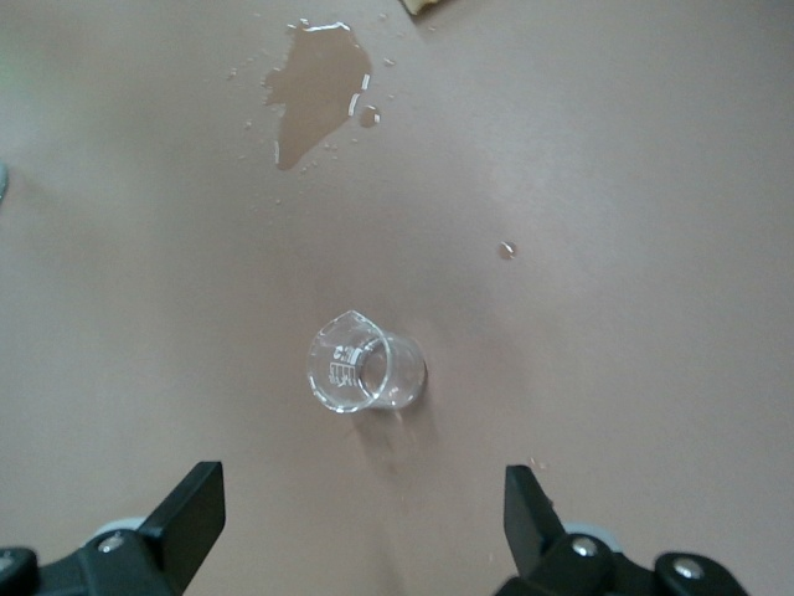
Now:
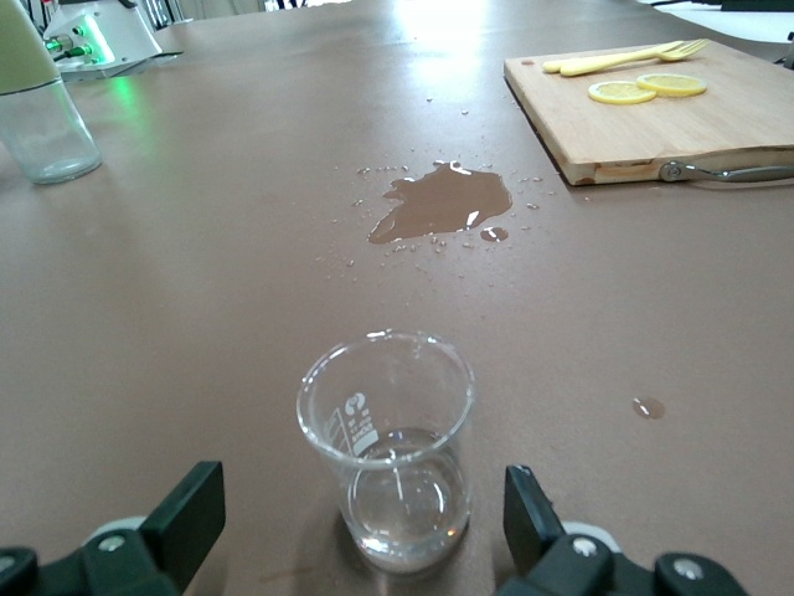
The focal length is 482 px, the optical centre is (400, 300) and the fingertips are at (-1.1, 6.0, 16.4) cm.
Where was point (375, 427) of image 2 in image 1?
[356, 347]
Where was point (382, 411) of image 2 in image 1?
[357, 338]
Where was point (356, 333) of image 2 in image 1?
[312, 273]
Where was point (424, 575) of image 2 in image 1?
[415, 402]
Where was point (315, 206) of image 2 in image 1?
[218, 145]
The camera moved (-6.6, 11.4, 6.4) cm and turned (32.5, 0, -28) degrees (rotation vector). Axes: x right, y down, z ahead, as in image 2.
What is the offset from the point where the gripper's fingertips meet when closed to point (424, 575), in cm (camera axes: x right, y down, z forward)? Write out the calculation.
Match in image 1: (415, 402)
Lens distortion: small
With the camera's turn undone = (415, 402) rotated by (-32.5, 0, 28) degrees = (269, 750)
Parallax in y = 750 - 575 = 175 px
Pixels from centre = 750 - 300 = 450 px
Depth = (focal length * move down - pixels from centre * move ahead) / parallax = (482 * 11.4 - 450 * 6.4) / 175 = (5494.8 - 2880) / 175 = 2614.8 / 175 = 14.9 cm
Right of the camera = (x - centre x) * depth / focal length = (424 - 400) * 14.9 / 482 = 0.7 cm
Down from the camera = (y - centre y) * depth / focal length = (575 - 300) * 14.9 / 482 = 8.5 cm
From the fingertips = (right, down, depth) - fingertips = (0.7, 8.5, 14.9) - (-1.1, 6.0, 16.4) = (1.8, 2.5, -1.5) cm
Between the fingers? no
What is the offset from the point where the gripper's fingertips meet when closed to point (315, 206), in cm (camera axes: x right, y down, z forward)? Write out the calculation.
Match in image 1: (218, 145)
Lens distortion: small
With the camera's turn undone = (218, 145) rotated by (-32.5, 0, 28) degrees = (253, 351)
Parallax in y = 351 - 206 = 145 px
Pixels from centre = 351 - 300 = 51 px
Depth = (focal length * move down - pixels from centre * move ahead) / parallax = (482 * 11.4 - 51 * 6.4) / 145 = (5494.8 - 326.4) / 145 = 5168.4 / 145 = 35.6 cm
Right of the camera = (x - centre x) * depth / focal length = (315 - 400) * 35.6 / 482 = -6.3 cm
Down from the camera = (y - centre y) * depth / focal length = (206 - 300) * 35.6 / 482 = -6.9 cm
From the fingertips = (right, down, depth) - fingertips = (-6.3, -6.9, 35.6) - (-1.1, 6.0, 16.4) = (-5.2, -12.9, 19.2) cm
Between the fingers? no
